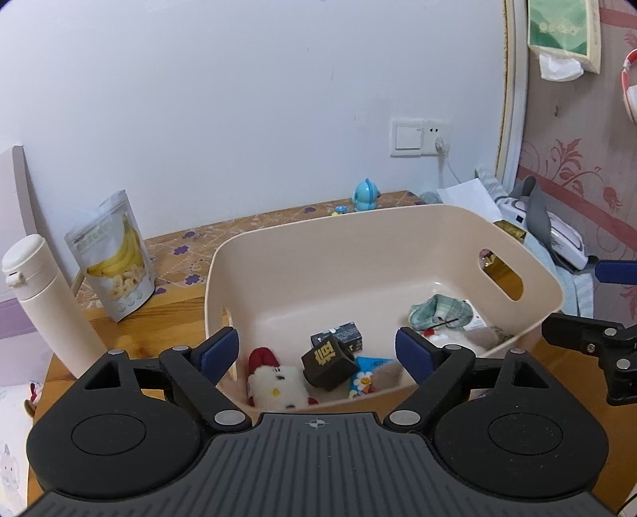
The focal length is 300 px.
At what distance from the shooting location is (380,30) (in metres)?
0.46

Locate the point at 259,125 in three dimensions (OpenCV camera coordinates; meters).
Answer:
(-0.108, -0.253, 0.511)

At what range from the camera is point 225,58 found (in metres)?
0.42

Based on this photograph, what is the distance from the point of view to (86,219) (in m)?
0.30

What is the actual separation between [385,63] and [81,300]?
0.74 m

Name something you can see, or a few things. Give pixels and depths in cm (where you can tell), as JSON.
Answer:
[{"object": "beige plastic bin", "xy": [358, 235], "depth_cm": 33.2}, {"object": "red cap", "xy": [263, 358], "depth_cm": 28.2}, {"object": "banana chips pouch", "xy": [114, 255], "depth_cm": 33.6}, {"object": "dark blue small box", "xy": [337, 336]}, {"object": "gold character", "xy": [325, 352], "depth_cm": 26.0}, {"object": "white bottle", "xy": [48, 302]}]

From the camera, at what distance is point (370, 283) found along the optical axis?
0.37m

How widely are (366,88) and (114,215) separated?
20.30 inches

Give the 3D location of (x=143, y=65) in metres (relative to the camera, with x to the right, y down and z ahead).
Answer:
(-0.305, -0.343, 0.370)

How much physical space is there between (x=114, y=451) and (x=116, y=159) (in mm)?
572

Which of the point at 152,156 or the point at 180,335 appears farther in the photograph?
the point at 152,156

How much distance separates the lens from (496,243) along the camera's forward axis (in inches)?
11.38

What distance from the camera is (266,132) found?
20.55 inches

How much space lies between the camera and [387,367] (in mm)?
247

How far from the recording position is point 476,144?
2.260 ft

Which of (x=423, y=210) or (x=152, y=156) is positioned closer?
(x=423, y=210)

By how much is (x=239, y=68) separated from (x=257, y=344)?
1.503ft
